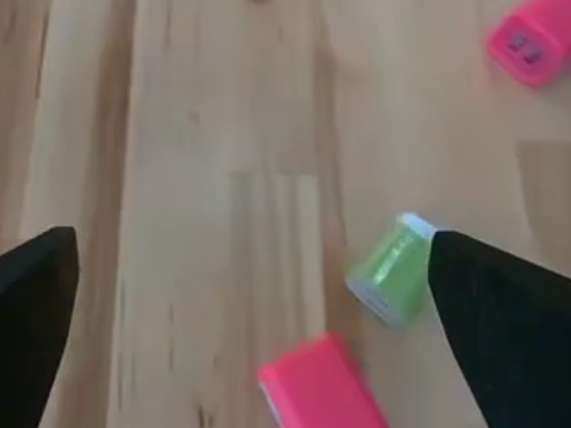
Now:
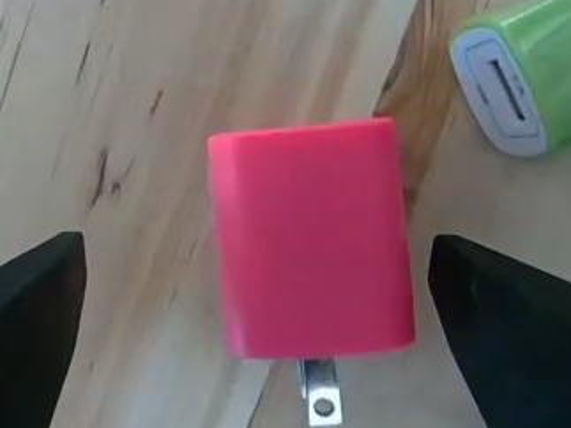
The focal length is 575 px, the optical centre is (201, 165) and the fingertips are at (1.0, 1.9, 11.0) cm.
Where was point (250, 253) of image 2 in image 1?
[300, 417]
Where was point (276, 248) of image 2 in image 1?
[311, 410]
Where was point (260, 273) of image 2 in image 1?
[308, 425]
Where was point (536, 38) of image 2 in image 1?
[381, 273]
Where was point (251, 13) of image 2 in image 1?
[247, 301]
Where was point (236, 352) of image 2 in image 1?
out of view
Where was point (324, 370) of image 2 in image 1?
out of view
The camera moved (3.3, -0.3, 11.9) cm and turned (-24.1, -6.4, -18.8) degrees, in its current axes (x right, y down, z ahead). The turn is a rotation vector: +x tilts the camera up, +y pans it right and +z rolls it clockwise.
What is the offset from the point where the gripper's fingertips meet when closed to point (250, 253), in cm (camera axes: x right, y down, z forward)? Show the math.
In image 1: (300, 417)
Lens distortion: small
Without the rotation = (300, 417) rotated by (24.1, 6.4, 18.8) degrees = (312, 193)
Parallax in x = 312 - 250 = 62 px
Pixels from centre = 312 - 201 = 111 px
Depth = (focal length * move right - pixels from centre * move ahead) / parallax = (575 * 3.3 - 111 * 11.9) / 62 = (1897.5 - 1320.9) / 62 = 576.6 / 62 = 9.3 cm
Right of the camera = (x - centre x) * depth / focal length = (250 - 201) * 9.3 / 575 = 0.8 cm
Down from the camera = (y - centre y) * depth / focal length = (253 - 165) * 9.3 / 575 = 1.4 cm
Offset = (right, down, depth) - fingertips = (0.8, 1.4, 9.3) - (1.0, 1.9, 11.0) = (-0.2, -0.5, -1.7) cm
If I closed now, would that point be between the fingertips? yes
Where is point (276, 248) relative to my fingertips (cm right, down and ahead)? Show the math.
In image 1: (311, 410)
Lens distortion: too large to triangulate
Depth ~ 9.3 cm
Right of the camera = (x - centre x) * depth / focal length = (276 - 201) * 9.3 / 575 = 1.2 cm
Down from the camera = (y - centre y) * depth / focal length = (248 - 165) * 9.3 / 575 = 1.3 cm
Offset = (right, down, depth) - fingertips = (1.2, 1.3, 9.3) - (1.0, 1.9, 11.0) = (0.2, -0.6, -1.7) cm
If I closed now, would that point be between the fingertips? maybe
